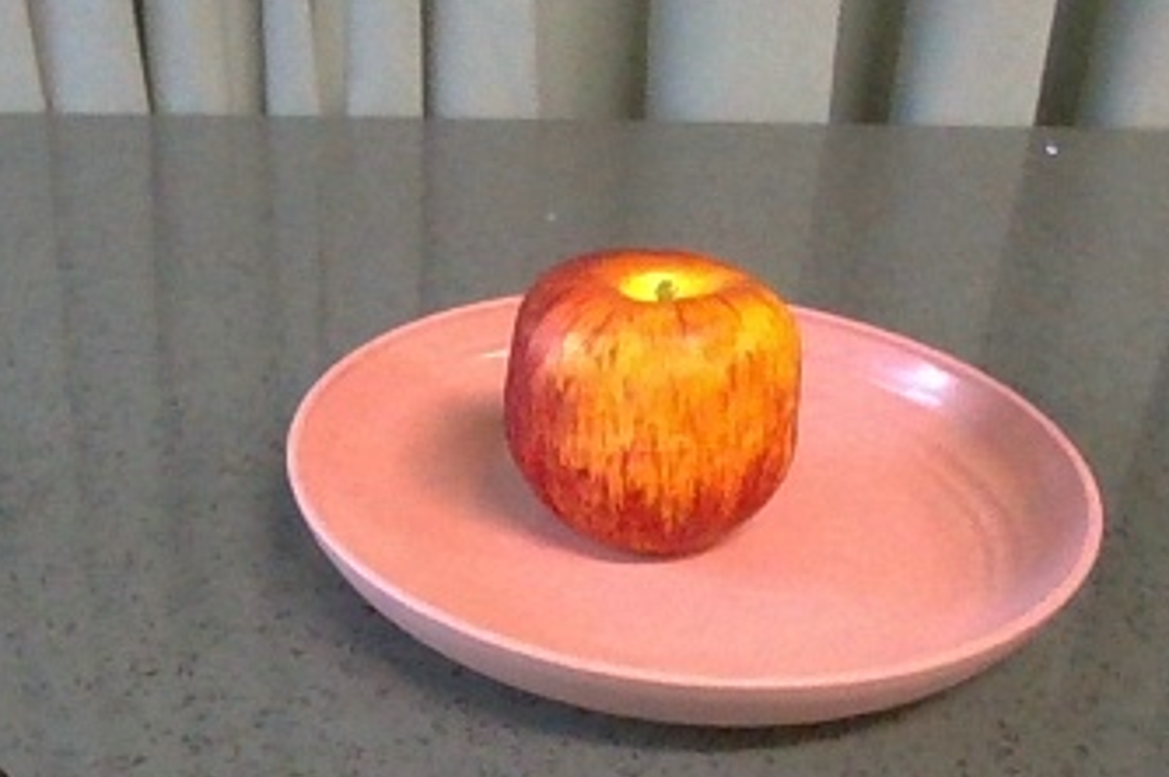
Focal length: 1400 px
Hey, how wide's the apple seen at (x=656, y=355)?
0.07 m
